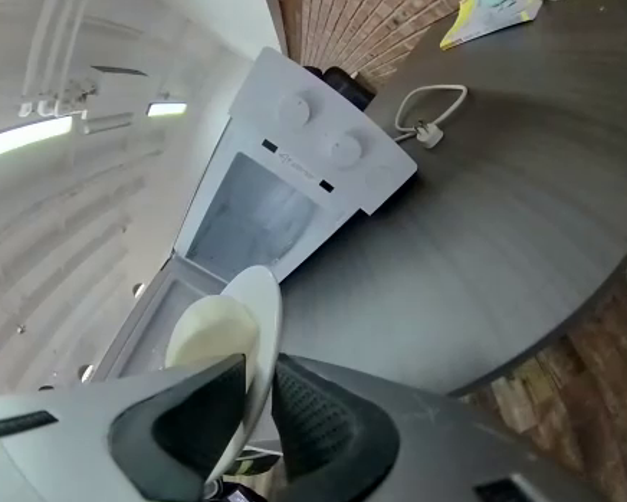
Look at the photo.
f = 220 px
From the camera, how far is the point at x=68, y=171? -> about 173.3 centimetres
From the camera, how far is the point at x=236, y=366? -> about 9.0 centimetres
From the camera, how far is the point at x=370, y=157? -> about 27.1 centimetres
From the camera, how far is the point at x=330, y=120? -> about 23.9 centimetres
From the camera, how far is the point at x=268, y=193? -> about 62.9 centimetres
From the camera, how far is the point at x=170, y=230? -> about 433.1 centimetres
What depth would a depth sensor at the camera report for the point at x=249, y=220? -> about 66.9 centimetres
